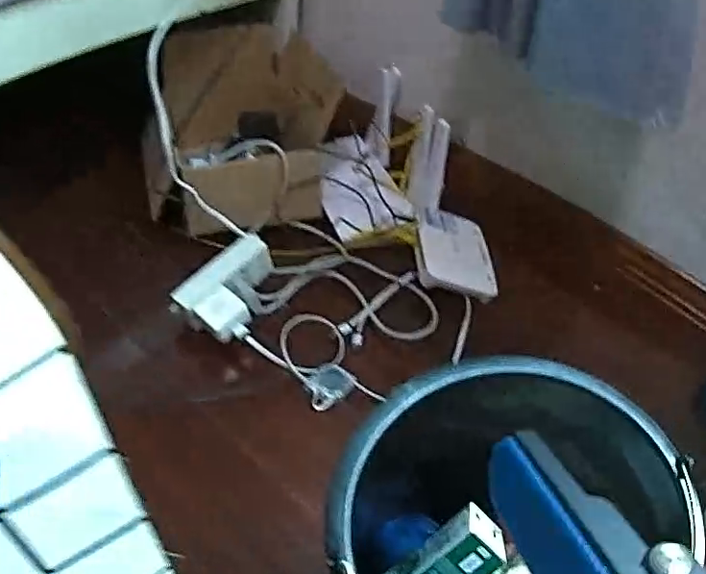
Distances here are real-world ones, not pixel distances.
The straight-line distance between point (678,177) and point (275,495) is 64.6 cm.
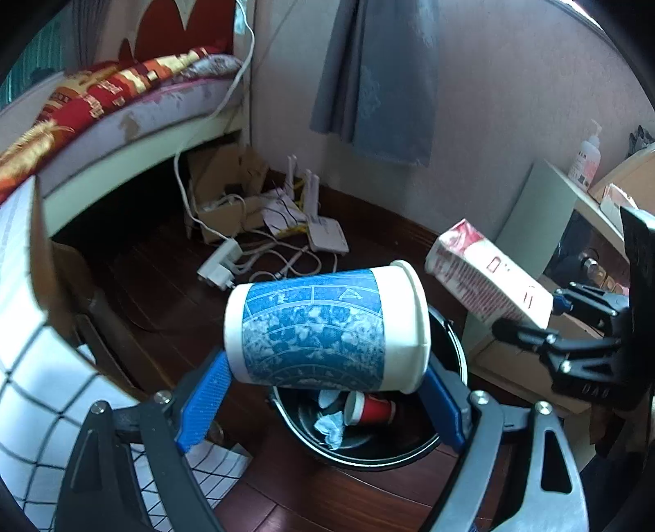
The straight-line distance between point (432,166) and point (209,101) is 69.8 cm.
